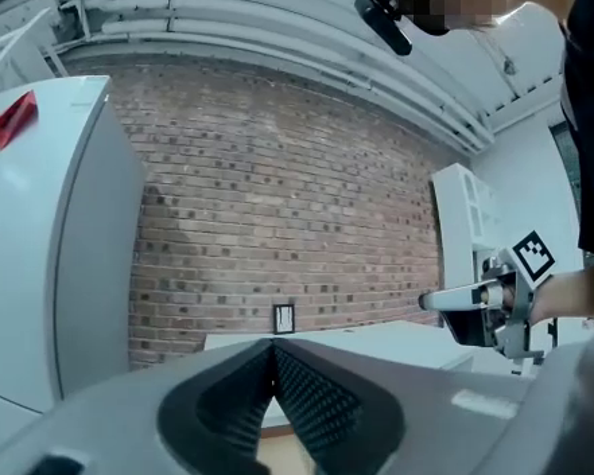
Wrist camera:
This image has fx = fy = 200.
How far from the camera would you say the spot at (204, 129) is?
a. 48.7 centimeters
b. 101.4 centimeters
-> b
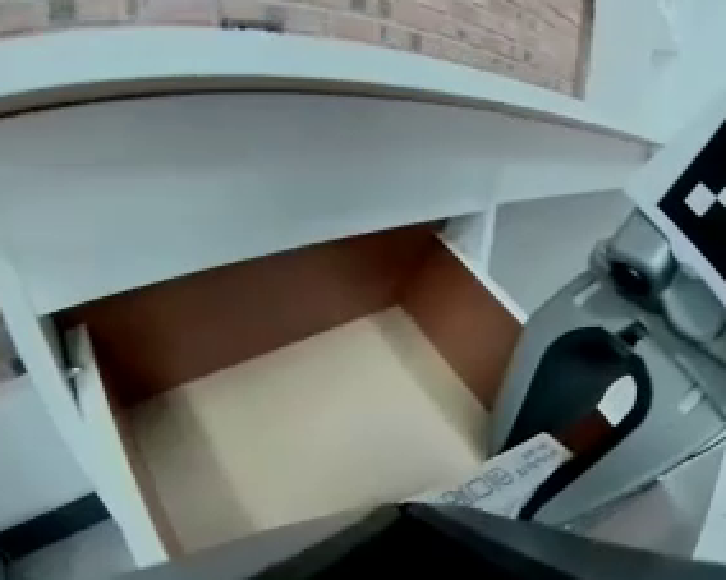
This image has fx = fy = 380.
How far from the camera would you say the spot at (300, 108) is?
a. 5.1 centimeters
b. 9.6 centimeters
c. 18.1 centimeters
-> c
